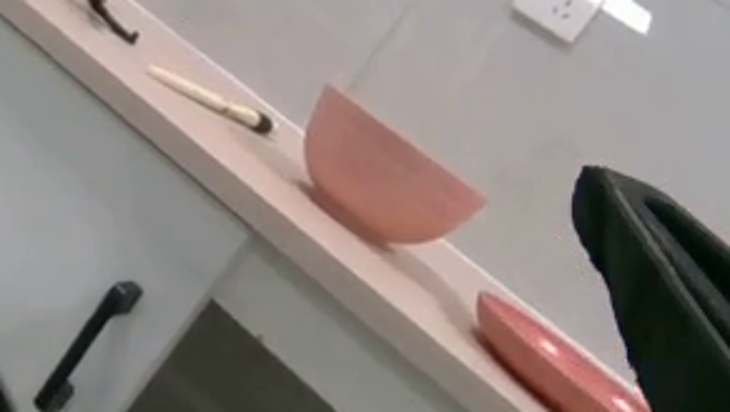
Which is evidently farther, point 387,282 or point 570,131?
point 570,131

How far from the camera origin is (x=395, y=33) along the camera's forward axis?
1.061 meters

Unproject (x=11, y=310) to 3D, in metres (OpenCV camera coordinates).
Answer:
(-0.235, 0.069, 0.514)

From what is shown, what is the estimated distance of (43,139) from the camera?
20.17 inches

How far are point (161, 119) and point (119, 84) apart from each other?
1.50 inches

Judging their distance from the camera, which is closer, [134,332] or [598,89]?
[134,332]

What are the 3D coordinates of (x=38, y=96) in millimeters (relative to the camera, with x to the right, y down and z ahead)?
(-215, -73, 513)

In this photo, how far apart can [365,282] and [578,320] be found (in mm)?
602

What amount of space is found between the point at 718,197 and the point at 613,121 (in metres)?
0.134

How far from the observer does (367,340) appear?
45.1 centimetres

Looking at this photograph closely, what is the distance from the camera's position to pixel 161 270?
489mm

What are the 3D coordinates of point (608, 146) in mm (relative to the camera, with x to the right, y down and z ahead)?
(268, -68, 995)

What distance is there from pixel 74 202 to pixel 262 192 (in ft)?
0.426

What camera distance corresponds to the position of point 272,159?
1.995 feet

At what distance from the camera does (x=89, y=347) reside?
0.483 meters

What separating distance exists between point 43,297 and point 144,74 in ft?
0.563

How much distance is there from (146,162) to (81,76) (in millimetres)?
71

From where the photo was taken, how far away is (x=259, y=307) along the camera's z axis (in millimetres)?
475

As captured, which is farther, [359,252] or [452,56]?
[452,56]

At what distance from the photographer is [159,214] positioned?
0.488 meters

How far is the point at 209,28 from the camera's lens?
112.1 centimetres
